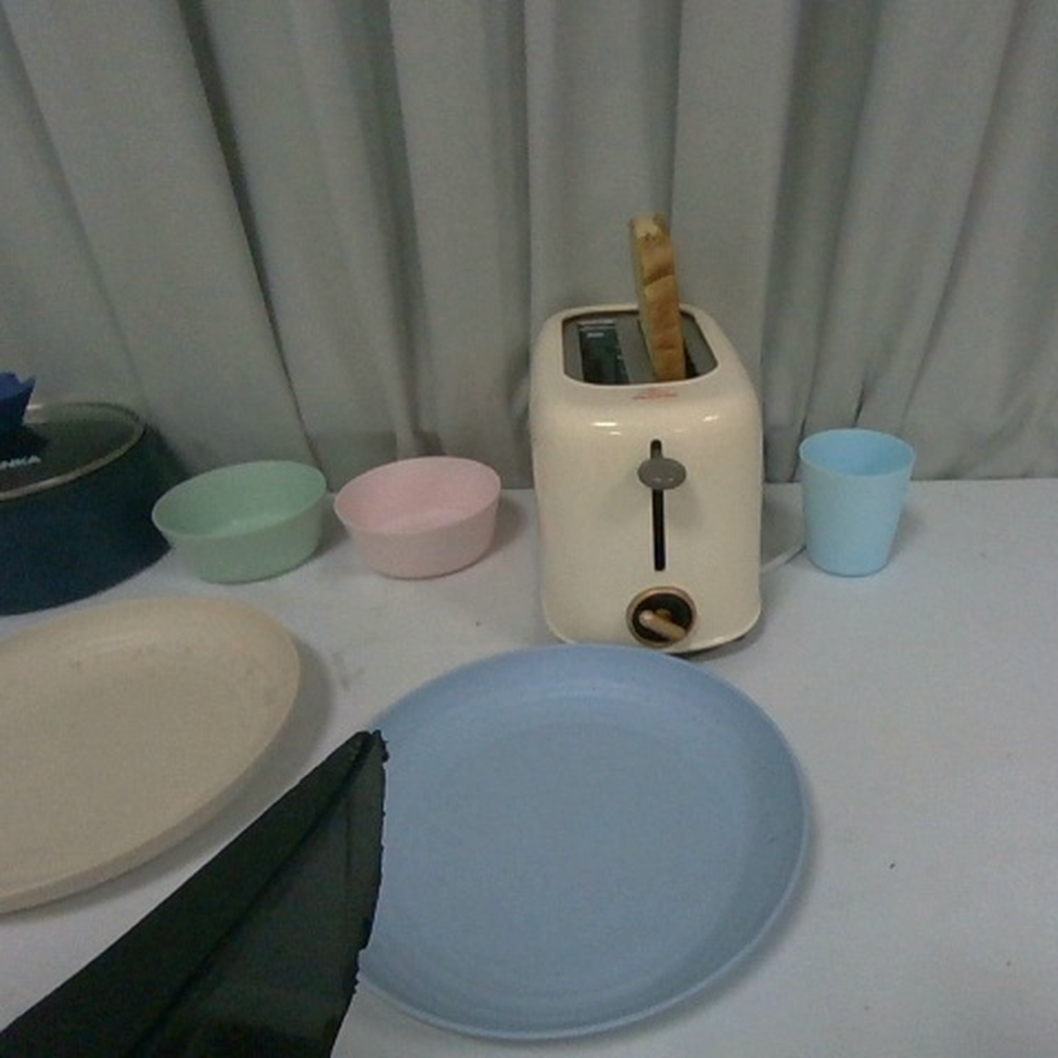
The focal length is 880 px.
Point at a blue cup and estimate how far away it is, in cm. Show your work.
Location: (856, 499)
Opposite edges: (857, 428), (857, 576)
Size in the image = 576 - 428 = 148 px
Physical size: about 10.5 cm
Distance = focal length * physical size / size in the image = 880 * 10.5 / 148 = 62.4 cm
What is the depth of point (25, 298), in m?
0.626
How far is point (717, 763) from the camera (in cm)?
44.4
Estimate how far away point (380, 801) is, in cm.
10.1
